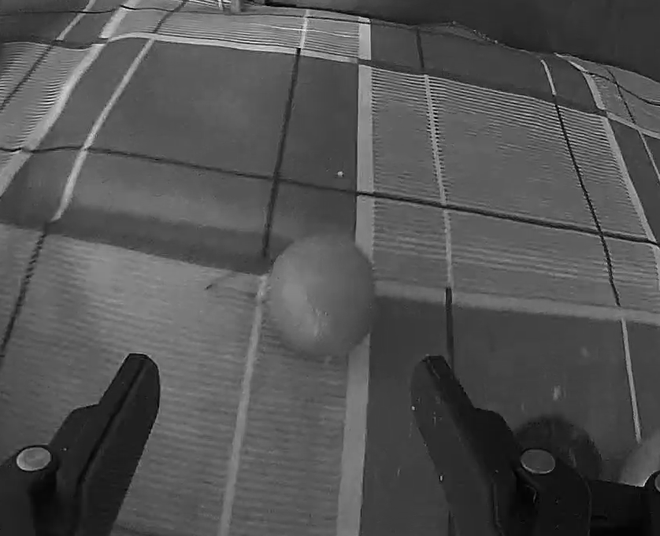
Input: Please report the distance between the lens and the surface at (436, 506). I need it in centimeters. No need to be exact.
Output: 15 cm
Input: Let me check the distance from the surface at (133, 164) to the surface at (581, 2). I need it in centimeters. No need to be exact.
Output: 35 cm
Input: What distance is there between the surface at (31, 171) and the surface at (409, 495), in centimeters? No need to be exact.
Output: 21 cm
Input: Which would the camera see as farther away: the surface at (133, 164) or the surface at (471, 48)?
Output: the surface at (471, 48)
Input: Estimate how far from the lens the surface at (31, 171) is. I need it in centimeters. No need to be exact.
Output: 19 cm
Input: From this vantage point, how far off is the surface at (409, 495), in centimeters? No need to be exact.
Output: 15 cm
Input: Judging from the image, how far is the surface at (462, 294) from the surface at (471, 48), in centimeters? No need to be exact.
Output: 19 cm
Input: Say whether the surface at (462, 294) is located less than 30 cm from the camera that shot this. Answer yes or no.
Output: yes
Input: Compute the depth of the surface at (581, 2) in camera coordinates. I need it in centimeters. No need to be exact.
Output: 30 cm
